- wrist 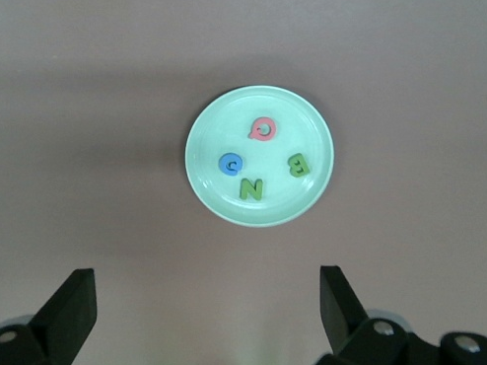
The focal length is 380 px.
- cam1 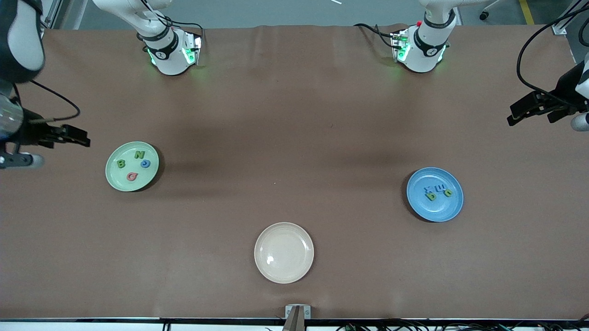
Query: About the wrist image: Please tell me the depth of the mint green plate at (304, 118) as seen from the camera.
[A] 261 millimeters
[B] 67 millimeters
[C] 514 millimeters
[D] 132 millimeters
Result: [C]
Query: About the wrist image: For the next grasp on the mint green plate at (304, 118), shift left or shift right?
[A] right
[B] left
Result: [A]
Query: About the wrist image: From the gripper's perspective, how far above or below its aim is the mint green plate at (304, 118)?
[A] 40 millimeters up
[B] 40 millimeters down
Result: [A]
